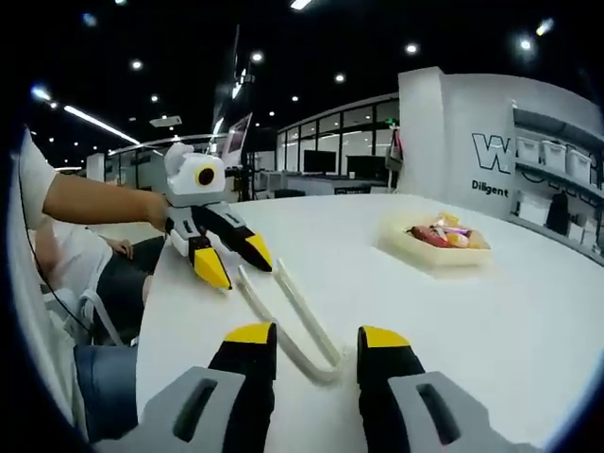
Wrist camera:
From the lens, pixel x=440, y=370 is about 9cm away.
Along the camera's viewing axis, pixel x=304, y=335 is 14cm out.
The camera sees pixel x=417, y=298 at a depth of 18cm.
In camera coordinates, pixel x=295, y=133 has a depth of 532cm.
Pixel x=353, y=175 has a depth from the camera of 233cm.
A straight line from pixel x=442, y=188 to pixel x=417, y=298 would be 257cm long.
